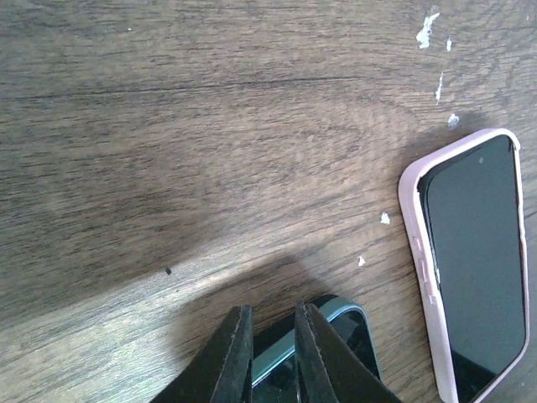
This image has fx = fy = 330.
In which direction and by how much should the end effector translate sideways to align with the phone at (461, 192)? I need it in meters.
Looks like 0.090 meters right.
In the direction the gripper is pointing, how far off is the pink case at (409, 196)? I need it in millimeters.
About 63 millimeters, forward only.
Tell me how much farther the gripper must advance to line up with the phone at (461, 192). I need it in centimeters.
About 7.2 centimeters along the axis.
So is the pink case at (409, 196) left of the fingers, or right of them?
Pretty sure it's right.
